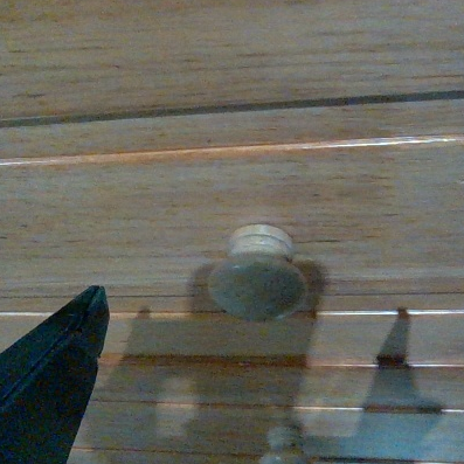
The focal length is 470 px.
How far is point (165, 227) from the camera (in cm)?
12.0
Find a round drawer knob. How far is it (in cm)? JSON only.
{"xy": [256, 284], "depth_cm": 11.2}
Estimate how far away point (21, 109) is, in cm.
9.7
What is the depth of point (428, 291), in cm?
13.4
